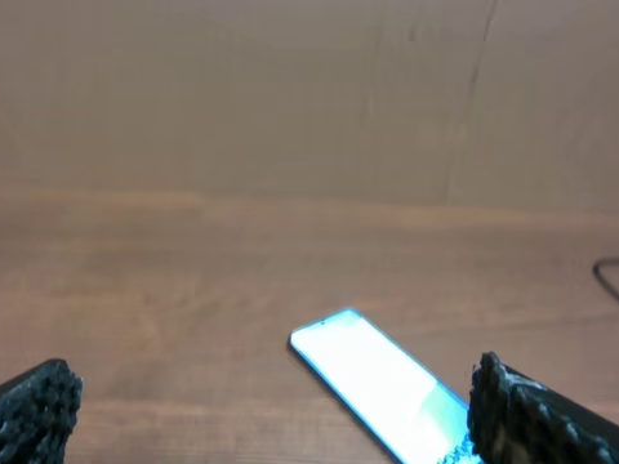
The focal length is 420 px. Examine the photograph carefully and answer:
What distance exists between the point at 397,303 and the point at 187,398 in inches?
8.84

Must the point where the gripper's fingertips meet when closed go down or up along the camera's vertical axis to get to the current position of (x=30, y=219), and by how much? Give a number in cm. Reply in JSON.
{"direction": "up", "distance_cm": 4.9}

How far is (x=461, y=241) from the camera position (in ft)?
1.837

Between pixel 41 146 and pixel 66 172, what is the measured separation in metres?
0.046

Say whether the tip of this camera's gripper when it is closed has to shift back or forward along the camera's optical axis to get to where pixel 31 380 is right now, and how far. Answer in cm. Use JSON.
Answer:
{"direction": "back", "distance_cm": 1.9}

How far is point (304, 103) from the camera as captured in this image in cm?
57.9

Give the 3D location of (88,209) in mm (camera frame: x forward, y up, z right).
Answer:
(530, 30, -291)

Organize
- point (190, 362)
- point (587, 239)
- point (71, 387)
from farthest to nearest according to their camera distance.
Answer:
point (587, 239) > point (190, 362) > point (71, 387)

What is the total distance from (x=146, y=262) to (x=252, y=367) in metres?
0.187

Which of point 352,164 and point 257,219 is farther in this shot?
point 352,164

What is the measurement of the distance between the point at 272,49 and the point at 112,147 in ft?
0.851

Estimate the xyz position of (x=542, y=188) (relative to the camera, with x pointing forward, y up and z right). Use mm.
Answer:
(686, 68, 365)

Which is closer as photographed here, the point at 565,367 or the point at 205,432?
the point at 205,432

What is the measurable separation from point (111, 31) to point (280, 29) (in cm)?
21.3

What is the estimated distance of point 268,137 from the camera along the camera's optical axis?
0.594m

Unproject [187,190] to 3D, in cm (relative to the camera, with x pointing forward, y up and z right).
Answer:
(61.3, 6.2, -18.2)

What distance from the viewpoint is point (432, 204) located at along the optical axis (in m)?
0.665

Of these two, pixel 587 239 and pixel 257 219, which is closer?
pixel 257 219

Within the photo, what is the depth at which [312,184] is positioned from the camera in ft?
2.083

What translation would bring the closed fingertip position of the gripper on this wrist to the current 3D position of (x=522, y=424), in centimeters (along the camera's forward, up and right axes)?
(-1.5, -0.2, 4.8)

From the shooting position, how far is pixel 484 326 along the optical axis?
41.0 cm

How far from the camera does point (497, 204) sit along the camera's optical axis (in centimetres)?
68.8

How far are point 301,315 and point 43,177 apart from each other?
0.448 metres

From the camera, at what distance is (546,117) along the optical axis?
63.2 centimetres

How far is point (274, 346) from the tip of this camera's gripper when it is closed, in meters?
0.268

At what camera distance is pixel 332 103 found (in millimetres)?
583

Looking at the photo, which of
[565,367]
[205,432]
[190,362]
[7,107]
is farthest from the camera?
[7,107]
